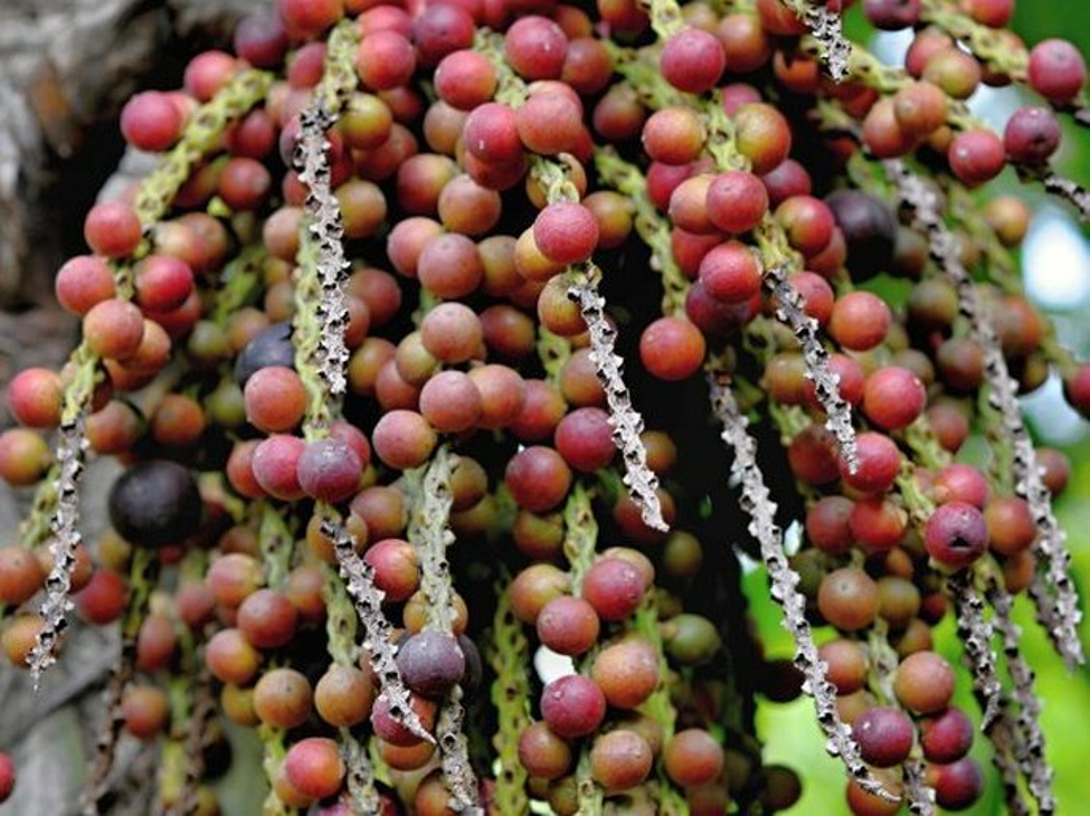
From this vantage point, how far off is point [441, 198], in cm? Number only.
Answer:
51.5
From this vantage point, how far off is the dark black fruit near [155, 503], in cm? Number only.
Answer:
53.1
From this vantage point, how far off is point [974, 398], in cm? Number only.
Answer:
55.6
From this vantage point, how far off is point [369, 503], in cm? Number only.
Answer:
49.4
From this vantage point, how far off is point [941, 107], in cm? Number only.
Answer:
52.8
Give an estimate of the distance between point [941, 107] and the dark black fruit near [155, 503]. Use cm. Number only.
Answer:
18.3
